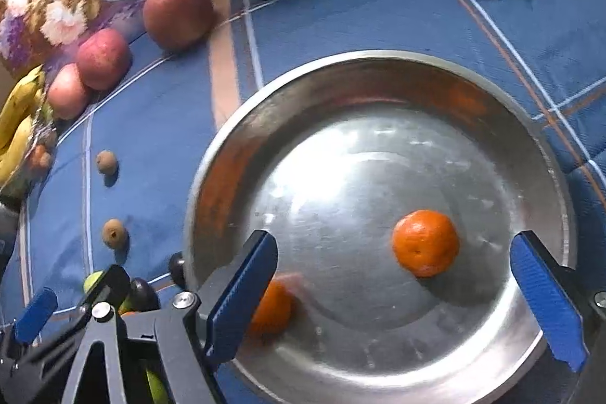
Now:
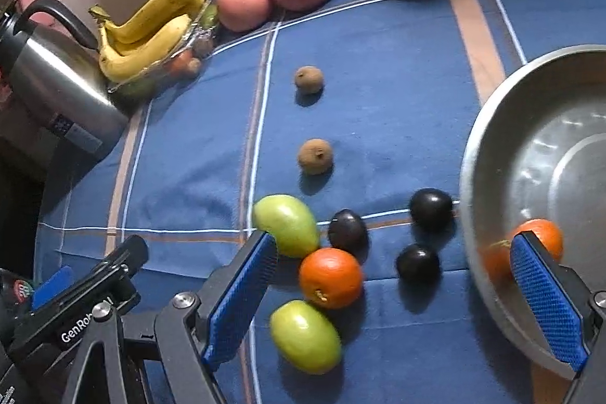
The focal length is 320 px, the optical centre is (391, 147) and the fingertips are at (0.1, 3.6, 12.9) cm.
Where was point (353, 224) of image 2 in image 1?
[141, 290]
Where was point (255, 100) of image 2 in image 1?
[83, 186]
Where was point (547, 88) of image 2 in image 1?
[275, 122]
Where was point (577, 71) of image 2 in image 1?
[310, 93]
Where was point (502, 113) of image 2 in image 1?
[220, 166]
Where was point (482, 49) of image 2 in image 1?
[227, 94]
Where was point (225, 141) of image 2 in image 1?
[72, 228]
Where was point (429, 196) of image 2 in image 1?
[177, 260]
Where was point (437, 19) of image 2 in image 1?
[197, 72]
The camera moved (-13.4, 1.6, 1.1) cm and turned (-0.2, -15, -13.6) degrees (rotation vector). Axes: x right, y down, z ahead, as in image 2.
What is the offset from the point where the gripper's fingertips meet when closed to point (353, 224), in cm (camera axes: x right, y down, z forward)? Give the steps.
In image 1: (141, 290)
Lens distortion: too large to triangulate
Depth ~ 19.9 cm
Right of the camera = (x - centre x) * depth / focal length = (353 - 391) * 19.9 / 320 = -2.4 cm
Down from the camera = (y - centre y) * depth / focal length = (224 - 147) * 19.9 / 320 = 4.8 cm
Offset = (right, down, depth) - fingertips = (-2.4, 4.8, 19.9) - (0.1, 3.6, 12.9) = (-2.5, 1.2, 7.0) cm
Between the fingers? no
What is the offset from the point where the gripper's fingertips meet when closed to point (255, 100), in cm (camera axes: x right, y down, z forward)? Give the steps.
In image 1: (83, 186)
Lens distortion: too large to triangulate
Depth ~ 29.0 cm
Right of the camera ~ -13.3 cm
Down from the camera ~ -4.6 cm
Offset = (right, down, depth) - fingertips = (-13.3, -4.6, 29.0) - (0.1, 3.6, 12.9) = (-13.4, -8.2, 16.1) cm
Between the fingers? no
